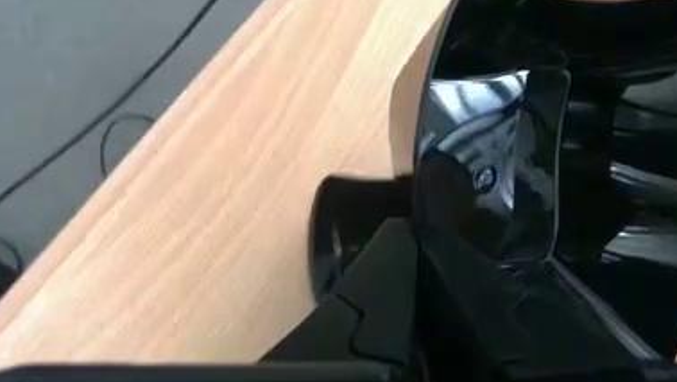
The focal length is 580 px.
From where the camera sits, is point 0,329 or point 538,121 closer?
point 538,121

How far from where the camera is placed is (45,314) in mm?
179

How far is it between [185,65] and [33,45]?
0.31 m

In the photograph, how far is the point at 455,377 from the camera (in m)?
0.08

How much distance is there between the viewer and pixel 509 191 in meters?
0.13

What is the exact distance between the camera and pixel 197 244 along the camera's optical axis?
7.75 inches

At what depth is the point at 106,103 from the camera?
3.988 feet

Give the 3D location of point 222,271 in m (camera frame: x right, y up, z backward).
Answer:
(-0.038, -0.026, -0.197)

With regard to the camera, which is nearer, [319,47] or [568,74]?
[568,74]

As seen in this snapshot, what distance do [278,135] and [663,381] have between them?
0.612ft

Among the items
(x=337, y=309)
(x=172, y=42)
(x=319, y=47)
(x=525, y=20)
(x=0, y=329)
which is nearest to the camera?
(x=337, y=309)

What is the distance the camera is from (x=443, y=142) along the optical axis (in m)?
0.13

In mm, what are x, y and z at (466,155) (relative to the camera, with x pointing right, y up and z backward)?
(29, 8, -132)

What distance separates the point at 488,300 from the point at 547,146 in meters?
0.07

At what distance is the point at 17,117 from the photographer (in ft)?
3.85

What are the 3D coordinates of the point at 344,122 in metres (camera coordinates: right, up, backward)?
(0.003, 0.026, -0.222)

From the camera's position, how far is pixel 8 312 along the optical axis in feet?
0.58

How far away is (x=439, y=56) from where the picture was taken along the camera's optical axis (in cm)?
13.0

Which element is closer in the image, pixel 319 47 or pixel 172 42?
pixel 319 47

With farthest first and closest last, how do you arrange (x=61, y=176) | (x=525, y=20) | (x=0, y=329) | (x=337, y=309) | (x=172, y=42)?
1. (x=172, y=42)
2. (x=61, y=176)
3. (x=0, y=329)
4. (x=525, y=20)
5. (x=337, y=309)

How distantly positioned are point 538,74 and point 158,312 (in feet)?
0.44

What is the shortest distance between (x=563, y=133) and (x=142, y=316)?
0.446ft
